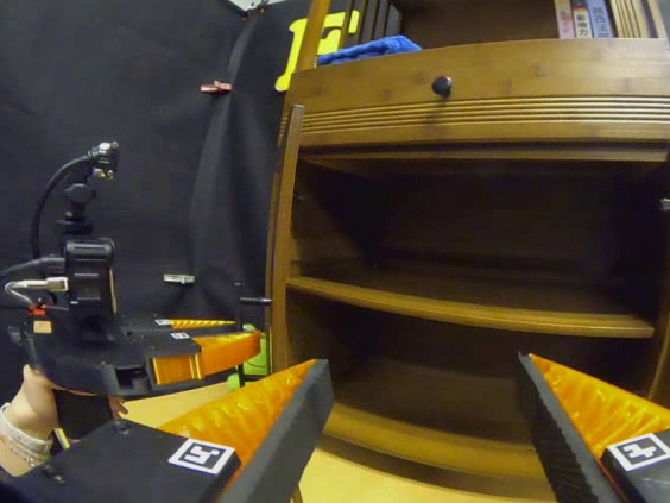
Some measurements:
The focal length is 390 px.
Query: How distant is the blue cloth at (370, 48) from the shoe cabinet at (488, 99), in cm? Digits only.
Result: 26.3
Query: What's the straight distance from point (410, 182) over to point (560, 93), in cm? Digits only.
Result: 52.5
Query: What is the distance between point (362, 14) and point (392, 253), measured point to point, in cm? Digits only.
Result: 66.5
